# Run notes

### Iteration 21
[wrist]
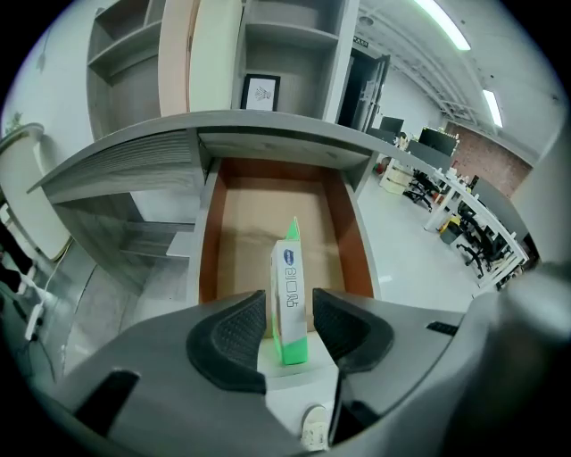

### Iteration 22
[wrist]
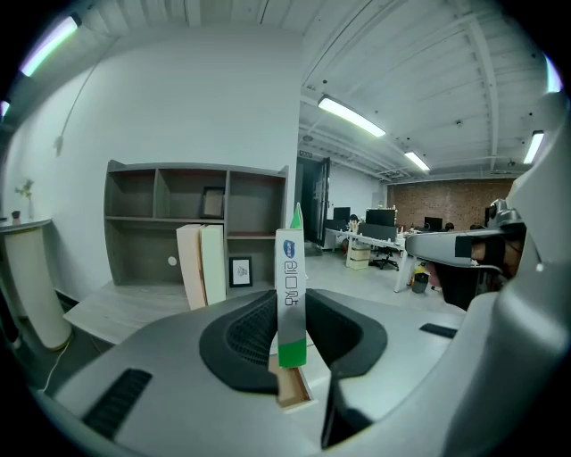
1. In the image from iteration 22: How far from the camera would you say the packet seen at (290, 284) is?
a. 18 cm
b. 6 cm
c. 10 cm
c. 10 cm
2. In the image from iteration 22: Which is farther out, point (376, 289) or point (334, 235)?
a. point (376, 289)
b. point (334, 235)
b. point (334, 235)
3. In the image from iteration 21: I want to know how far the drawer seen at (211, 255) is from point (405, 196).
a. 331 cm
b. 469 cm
a. 331 cm
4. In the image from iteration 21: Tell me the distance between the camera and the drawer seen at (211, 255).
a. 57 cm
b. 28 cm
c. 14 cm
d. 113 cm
c. 14 cm
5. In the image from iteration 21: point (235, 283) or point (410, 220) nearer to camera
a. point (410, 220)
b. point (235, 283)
b. point (235, 283)
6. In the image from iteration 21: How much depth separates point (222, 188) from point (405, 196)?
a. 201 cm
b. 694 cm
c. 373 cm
a. 201 cm
